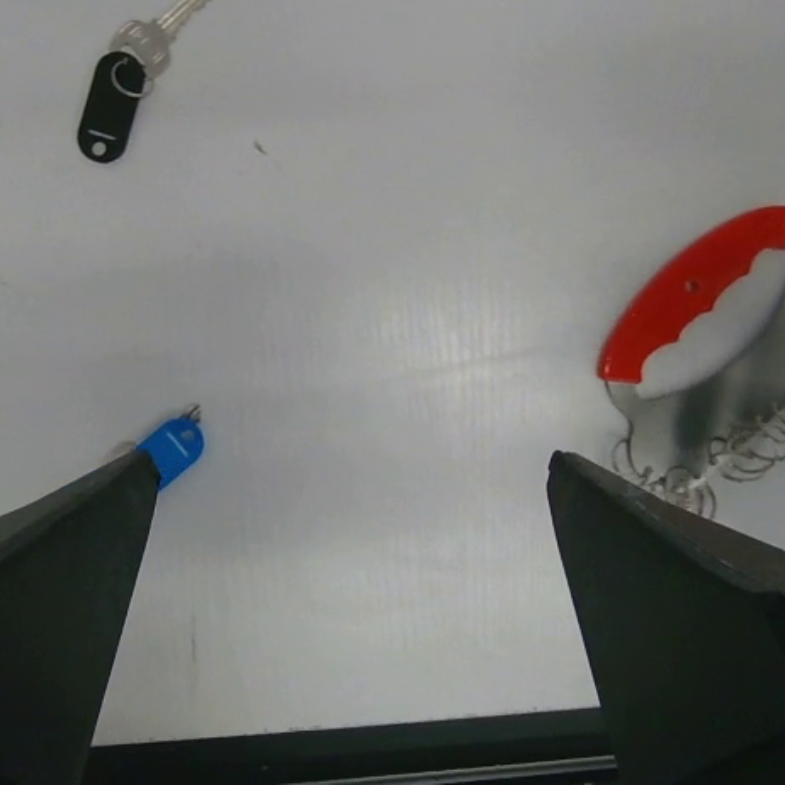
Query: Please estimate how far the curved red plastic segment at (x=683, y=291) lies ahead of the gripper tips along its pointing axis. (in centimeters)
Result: 15 cm
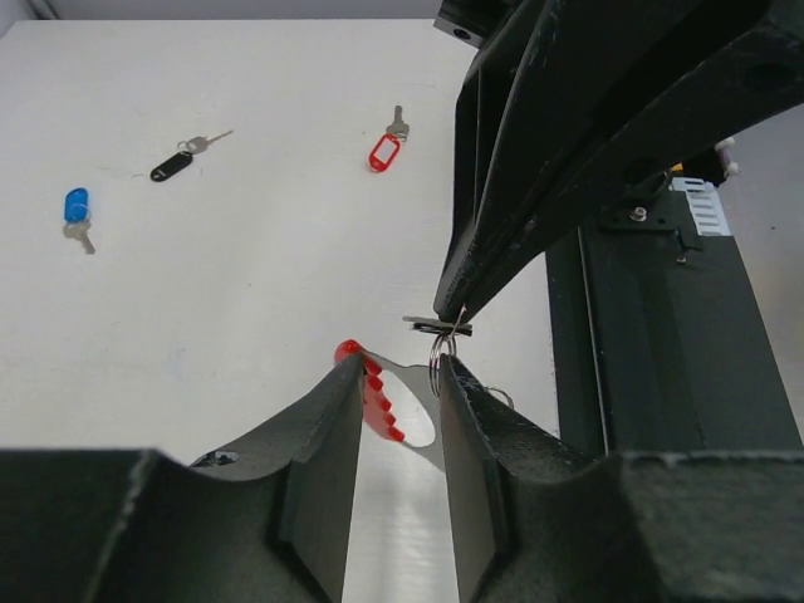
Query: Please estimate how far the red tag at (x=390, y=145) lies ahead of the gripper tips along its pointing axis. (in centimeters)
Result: 37 cm
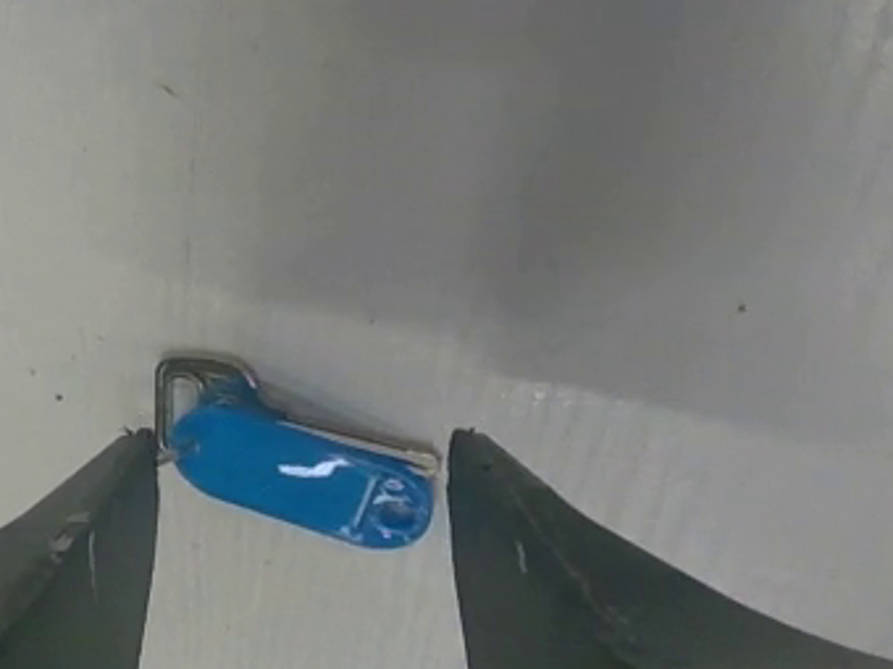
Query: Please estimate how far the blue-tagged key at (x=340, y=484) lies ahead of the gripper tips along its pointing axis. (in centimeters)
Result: 1 cm
